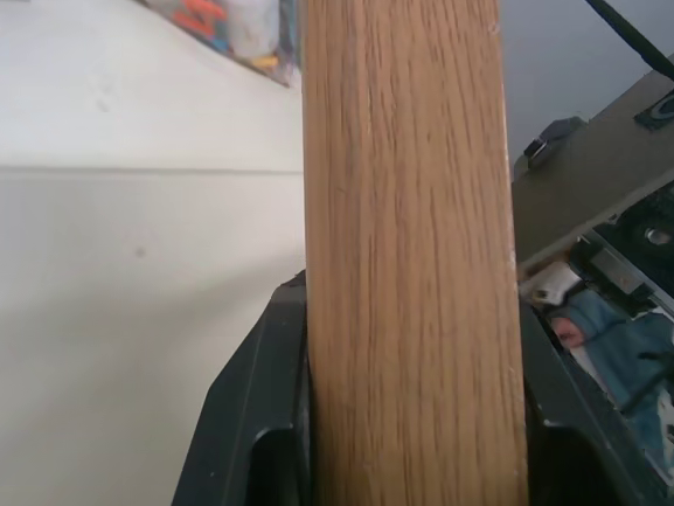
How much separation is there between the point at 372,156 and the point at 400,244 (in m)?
0.013

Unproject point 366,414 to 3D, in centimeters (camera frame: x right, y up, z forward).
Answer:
(0.4, -2.2, 6.2)

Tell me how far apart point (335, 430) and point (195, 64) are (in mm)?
381

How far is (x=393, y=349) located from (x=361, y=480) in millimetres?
18

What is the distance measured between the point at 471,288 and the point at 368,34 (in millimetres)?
40

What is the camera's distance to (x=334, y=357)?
0.064 m

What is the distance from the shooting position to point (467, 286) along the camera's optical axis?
0.206 ft

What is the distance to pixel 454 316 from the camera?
0.062 meters

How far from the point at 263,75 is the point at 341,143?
44.2cm

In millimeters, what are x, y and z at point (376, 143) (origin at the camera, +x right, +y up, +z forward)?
(6, 16, 66)

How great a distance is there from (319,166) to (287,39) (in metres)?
0.443

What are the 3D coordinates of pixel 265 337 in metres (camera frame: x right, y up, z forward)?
(-0.011, -0.013, 0.071)

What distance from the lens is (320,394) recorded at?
6.5 cm

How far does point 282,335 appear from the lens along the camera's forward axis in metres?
0.070

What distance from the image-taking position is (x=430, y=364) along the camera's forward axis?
0.062m

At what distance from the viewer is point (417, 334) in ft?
0.204

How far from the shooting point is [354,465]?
62mm

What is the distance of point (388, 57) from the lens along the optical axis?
68 mm
